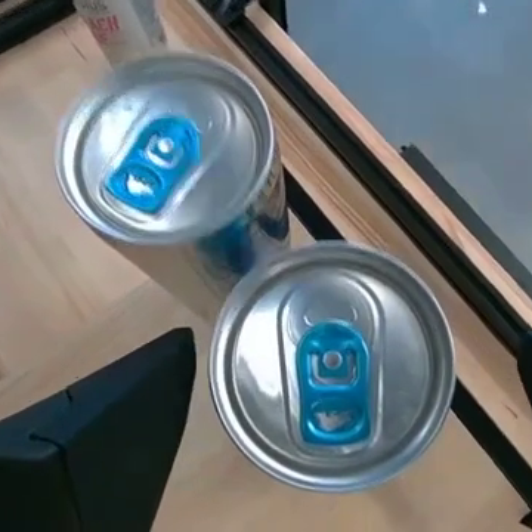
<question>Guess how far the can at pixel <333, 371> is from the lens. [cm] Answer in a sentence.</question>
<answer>The distance from the camera to the can at pixel <333, 371> is 10.0cm.</answer>
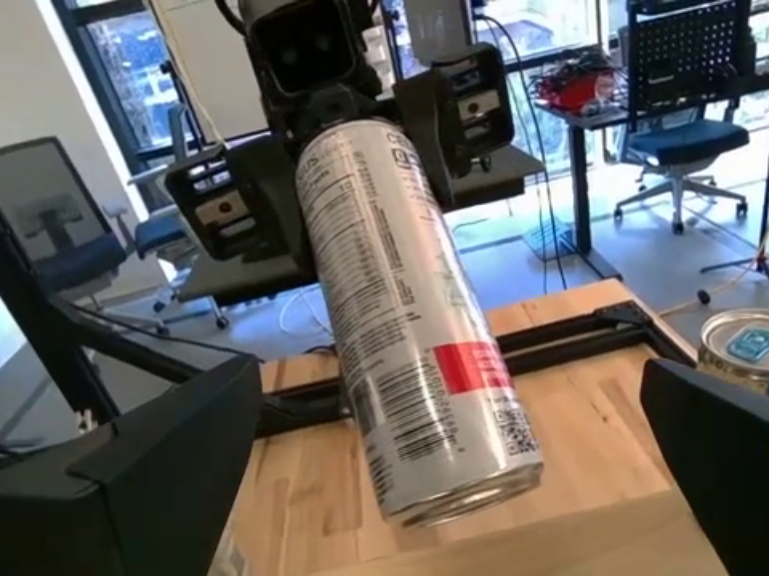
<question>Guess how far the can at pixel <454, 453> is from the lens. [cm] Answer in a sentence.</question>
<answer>The distance from the camera to the can at pixel <454, 453> is 15.7cm.</answer>
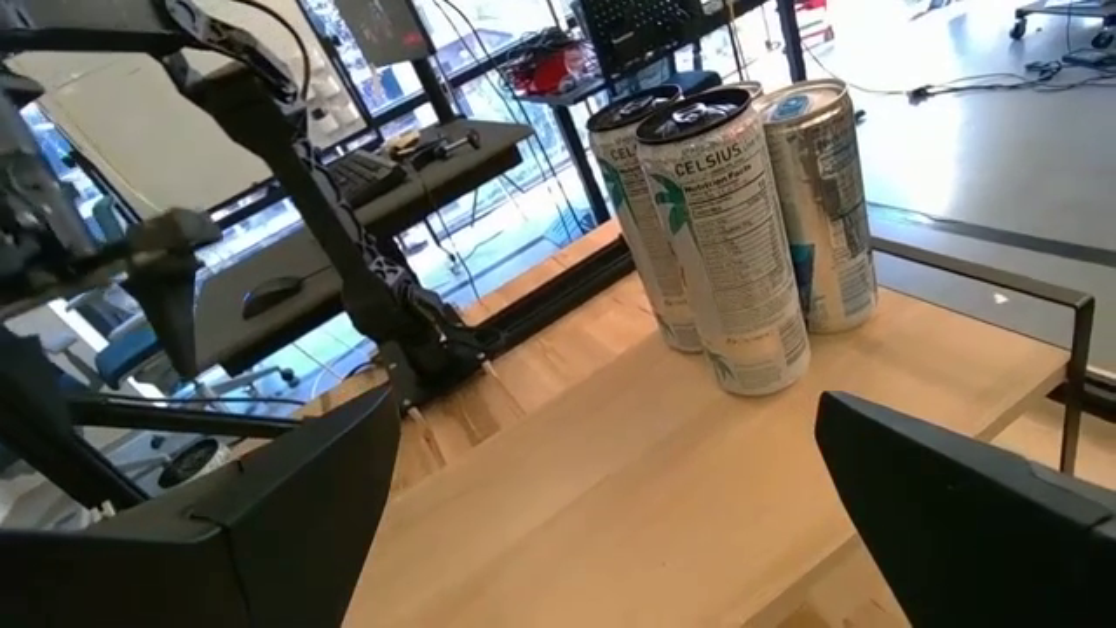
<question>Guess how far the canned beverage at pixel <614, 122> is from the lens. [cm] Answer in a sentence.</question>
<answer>The distance from the camera to the canned beverage at pixel <614, 122> is 29.5cm.</answer>
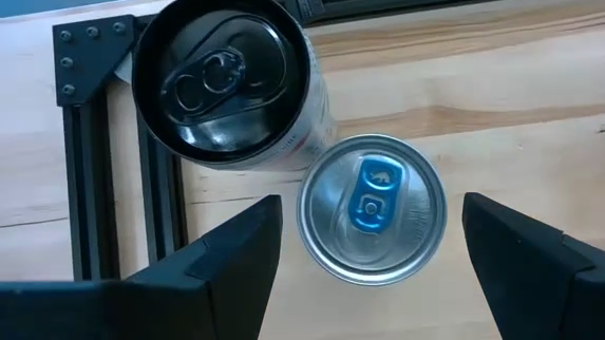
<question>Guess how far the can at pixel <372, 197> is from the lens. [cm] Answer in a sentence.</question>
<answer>The distance from the camera to the can at pixel <372, 197> is 12.8cm.</answer>
